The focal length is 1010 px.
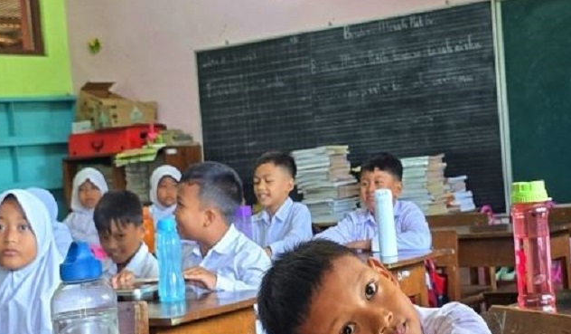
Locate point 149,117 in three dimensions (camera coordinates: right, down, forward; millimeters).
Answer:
(-920, -335, 6953)

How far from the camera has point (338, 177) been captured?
6.03 m

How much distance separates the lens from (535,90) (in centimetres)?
535

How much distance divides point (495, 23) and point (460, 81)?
1.24 feet

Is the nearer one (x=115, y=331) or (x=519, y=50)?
(x=115, y=331)

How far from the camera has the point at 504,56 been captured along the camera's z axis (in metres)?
5.45

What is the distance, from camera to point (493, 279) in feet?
17.0

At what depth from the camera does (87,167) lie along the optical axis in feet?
23.7

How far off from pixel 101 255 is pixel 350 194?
6.07ft

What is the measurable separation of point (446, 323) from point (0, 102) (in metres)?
6.12

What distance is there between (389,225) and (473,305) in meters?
0.88

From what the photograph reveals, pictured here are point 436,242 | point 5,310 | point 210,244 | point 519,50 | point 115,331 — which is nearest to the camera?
point 115,331

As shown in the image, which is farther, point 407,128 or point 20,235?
point 407,128

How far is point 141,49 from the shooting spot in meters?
7.13

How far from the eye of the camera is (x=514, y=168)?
17.8 feet

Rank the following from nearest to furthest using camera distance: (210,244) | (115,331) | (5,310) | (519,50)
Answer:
(115,331), (5,310), (210,244), (519,50)

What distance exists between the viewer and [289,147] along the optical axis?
6.39 m

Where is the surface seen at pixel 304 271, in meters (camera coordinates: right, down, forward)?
(0.03, 0.14, 1.37)

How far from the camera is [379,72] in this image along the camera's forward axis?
5.95 meters

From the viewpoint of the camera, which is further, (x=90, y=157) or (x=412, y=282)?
(x=90, y=157)

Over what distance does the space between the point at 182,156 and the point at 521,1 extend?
250 cm

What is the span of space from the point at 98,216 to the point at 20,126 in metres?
3.70

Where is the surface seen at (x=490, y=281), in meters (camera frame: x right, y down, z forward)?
(1.06, 0.60, 5.19)
